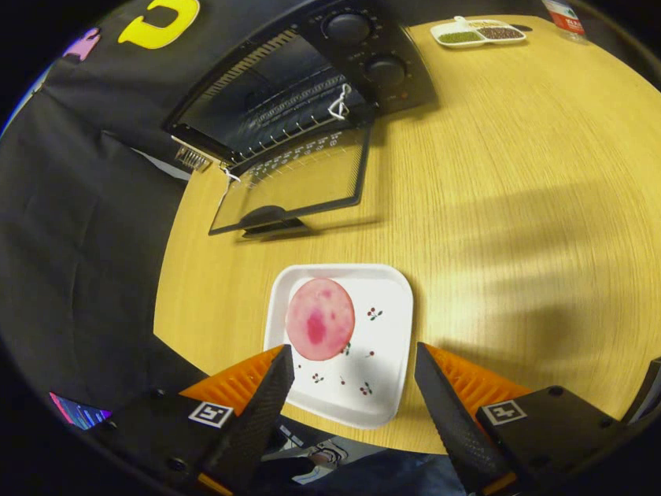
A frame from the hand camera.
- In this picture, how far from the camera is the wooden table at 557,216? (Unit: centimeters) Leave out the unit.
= 13.1
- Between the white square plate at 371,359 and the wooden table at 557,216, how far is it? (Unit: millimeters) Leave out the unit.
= 191
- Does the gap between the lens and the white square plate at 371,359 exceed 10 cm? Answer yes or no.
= Yes
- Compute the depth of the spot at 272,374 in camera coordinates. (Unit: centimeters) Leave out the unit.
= 10.8
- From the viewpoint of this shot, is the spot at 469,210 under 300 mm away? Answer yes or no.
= Yes
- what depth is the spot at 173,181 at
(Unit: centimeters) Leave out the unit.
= 91.0
